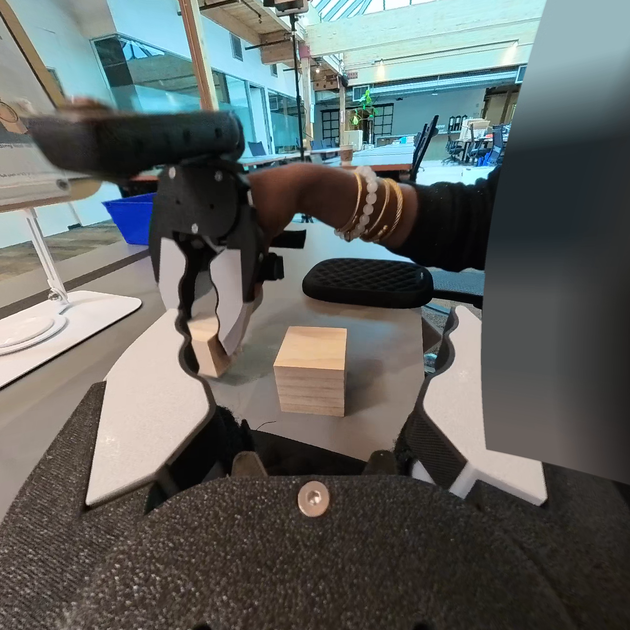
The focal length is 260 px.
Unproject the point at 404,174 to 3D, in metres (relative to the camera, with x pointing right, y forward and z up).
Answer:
(0.638, 1.892, 1.004)

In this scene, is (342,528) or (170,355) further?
(170,355)

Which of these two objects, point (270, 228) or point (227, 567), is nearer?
point (227, 567)

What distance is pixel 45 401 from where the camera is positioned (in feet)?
0.785

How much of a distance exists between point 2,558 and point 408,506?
0.072m

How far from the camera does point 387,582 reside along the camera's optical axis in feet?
0.132

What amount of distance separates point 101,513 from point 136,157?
0.144 metres

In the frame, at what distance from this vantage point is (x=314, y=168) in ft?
0.785

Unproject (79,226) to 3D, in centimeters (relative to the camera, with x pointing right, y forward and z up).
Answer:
(-372.1, 418.4, 139.5)

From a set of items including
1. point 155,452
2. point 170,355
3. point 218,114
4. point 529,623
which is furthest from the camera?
point 218,114

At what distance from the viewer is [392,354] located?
266 mm

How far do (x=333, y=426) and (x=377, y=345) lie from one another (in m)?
0.108

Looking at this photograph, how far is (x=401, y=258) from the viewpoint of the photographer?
1.604 ft

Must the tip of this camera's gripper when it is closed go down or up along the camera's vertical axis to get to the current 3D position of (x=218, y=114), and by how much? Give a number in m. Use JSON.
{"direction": "up", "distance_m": 0.121}

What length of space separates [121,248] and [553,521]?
0.815m

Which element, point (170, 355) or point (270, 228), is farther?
point (270, 228)

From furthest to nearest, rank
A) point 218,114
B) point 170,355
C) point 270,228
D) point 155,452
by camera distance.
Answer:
point 270,228 → point 218,114 → point 170,355 → point 155,452

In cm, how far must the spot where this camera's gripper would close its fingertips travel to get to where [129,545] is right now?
11.5

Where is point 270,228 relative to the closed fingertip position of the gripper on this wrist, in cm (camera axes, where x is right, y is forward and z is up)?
(-3.9, 8.9, 6.8)

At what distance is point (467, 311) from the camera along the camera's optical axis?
0.360ft

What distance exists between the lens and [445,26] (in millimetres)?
4794

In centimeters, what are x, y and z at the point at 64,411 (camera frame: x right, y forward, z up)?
(-21.6, 22.8, -8.3)

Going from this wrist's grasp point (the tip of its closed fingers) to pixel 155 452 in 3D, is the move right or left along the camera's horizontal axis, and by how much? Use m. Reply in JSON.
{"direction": "left", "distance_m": 0.037}

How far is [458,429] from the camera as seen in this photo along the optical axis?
6.6 centimetres

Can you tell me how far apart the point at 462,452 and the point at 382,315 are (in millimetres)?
273

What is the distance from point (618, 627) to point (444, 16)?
24.638 feet

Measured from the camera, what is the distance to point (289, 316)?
338mm
